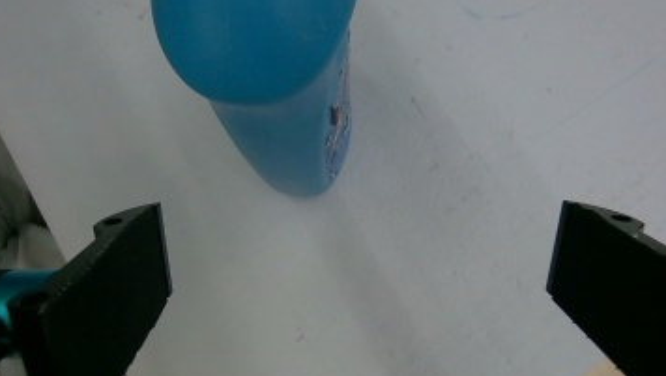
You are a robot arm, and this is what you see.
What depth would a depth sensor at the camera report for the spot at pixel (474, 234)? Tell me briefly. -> About 0.250 metres from the camera.
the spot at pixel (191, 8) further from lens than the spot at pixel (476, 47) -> no
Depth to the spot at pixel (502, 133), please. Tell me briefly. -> Somewhere near 0.259 metres.
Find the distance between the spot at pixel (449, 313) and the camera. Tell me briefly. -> Around 0.243 metres.
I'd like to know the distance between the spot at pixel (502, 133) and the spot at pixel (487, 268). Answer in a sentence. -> It's about 0.084 metres.
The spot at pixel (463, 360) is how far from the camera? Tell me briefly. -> About 0.239 metres.
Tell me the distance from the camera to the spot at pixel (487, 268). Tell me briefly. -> Maybe 0.247 metres.
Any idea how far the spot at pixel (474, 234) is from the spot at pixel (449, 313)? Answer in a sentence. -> I'd say 0.049 metres.
